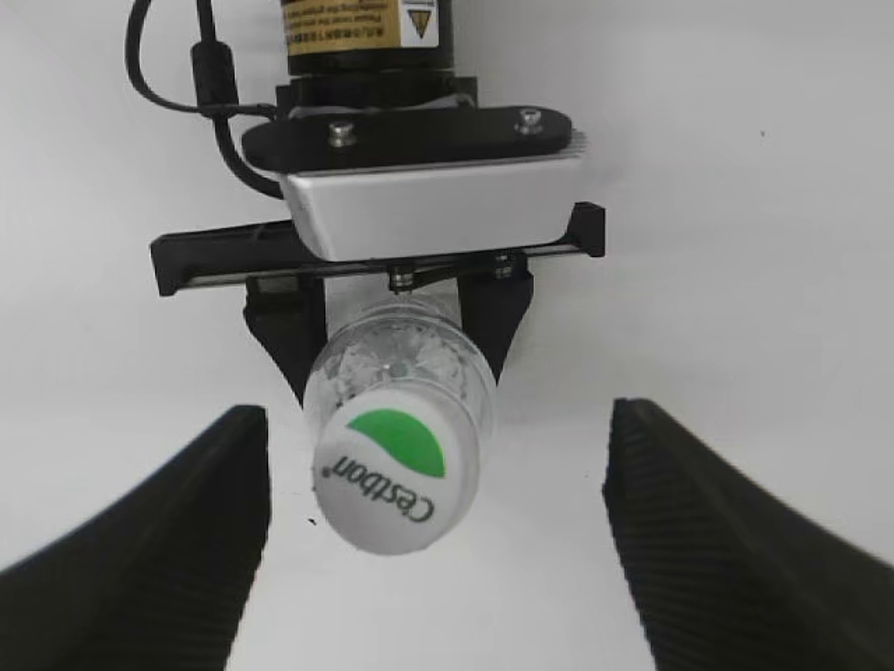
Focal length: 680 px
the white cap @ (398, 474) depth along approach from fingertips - 1.2 cm
